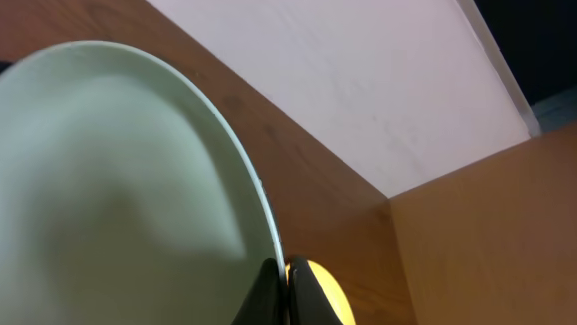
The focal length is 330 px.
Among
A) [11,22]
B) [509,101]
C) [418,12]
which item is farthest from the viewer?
[509,101]

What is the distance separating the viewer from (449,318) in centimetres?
67.9

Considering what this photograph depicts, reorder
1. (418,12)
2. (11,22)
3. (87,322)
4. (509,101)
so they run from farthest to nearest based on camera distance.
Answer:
(509,101)
(418,12)
(11,22)
(87,322)

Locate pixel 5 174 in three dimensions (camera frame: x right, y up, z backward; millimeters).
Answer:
(-109, -5, -119)

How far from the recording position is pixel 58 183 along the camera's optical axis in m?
0.121

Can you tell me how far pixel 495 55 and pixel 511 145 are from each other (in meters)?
0.280

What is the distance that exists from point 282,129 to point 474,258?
49.8 cm

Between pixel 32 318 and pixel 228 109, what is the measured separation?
0.452 m

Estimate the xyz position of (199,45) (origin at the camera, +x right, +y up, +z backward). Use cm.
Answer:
(-15.7, 20.6, -56.7)

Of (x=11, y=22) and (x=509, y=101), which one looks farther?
(x=509, y=101)

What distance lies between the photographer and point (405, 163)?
82.7 cm

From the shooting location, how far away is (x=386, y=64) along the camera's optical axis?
0.616 metres

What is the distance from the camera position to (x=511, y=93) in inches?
26.73

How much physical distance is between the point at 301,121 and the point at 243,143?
0.213 meters

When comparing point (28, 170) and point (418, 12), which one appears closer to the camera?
point (28, 170)

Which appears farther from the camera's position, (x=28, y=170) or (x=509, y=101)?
(x=509, y=101)

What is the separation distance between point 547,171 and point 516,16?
1.125ft

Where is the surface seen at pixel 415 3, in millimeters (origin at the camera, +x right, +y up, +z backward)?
(206, 258, -533)

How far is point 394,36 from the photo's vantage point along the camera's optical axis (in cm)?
57.4

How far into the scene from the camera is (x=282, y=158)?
0.604m

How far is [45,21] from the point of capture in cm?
35.9

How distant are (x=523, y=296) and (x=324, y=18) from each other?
0.629 meters

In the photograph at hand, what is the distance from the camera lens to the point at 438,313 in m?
0.694
